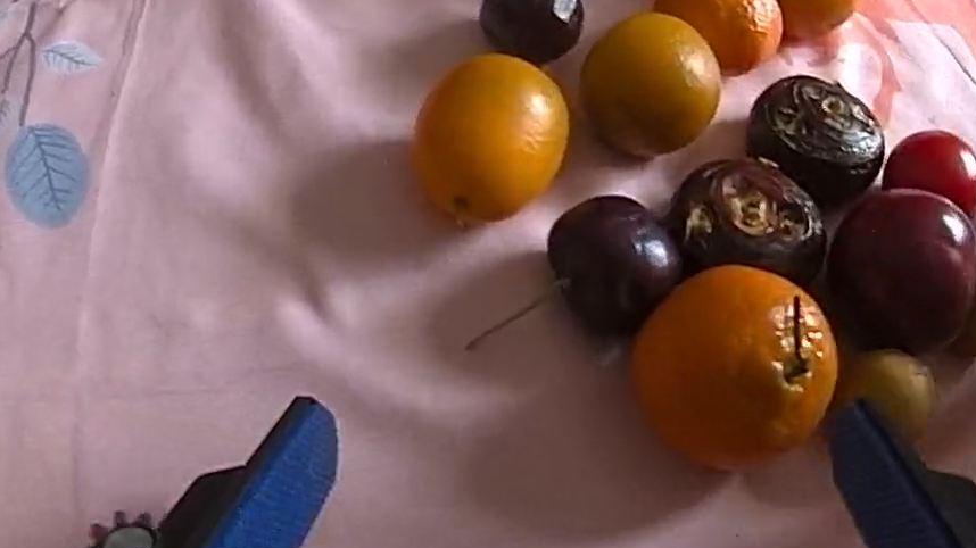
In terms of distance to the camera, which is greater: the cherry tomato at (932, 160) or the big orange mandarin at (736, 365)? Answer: cherry tomato
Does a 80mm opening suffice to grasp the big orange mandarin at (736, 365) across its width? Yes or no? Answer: Yes
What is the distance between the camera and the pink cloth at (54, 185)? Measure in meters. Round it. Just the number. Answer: 0.16
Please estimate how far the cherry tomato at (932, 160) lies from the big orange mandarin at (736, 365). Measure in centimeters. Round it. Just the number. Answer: 9
